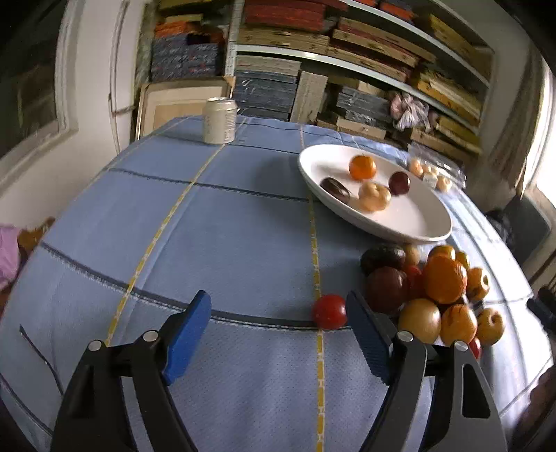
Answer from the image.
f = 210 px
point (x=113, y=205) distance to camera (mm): 200
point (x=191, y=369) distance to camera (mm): 111
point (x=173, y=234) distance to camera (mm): 192
